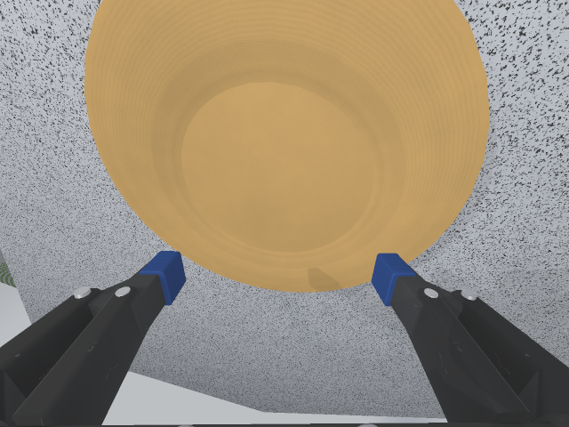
the surface at (251,346) L/R of the gripper: left
the plate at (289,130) lateral offset from jaws: right by 0.6 centimeters
forward fingertip travel left to the plate: 3.8 centimeters
the surface at (176,324) L-R distance from jaws: left by 19.3 centimeters
offset from gripper axis to the surface at (223,107): left by 3.1 centimeters / up by 8.0 centimeters
forward reach from fingertips to the surface at (176,324): 18.3 centimeters
